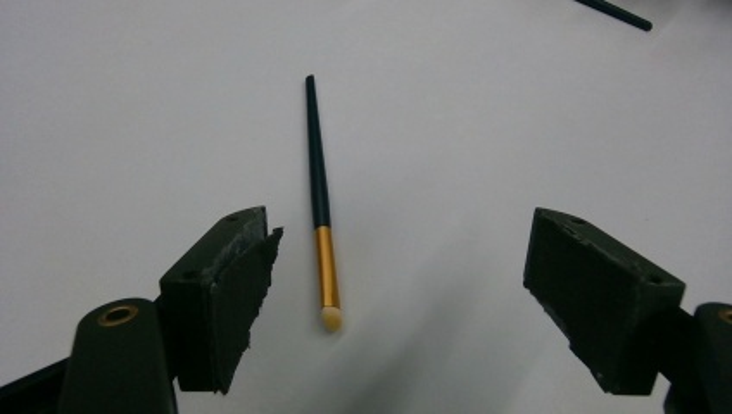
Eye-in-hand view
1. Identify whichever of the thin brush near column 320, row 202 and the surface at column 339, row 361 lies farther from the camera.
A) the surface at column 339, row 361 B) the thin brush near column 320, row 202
B
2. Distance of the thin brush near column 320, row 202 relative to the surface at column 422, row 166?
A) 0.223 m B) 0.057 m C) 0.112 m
B
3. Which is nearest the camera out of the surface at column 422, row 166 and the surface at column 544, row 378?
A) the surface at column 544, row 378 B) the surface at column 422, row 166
A
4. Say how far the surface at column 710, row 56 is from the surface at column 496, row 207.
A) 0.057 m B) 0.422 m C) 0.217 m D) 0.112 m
C
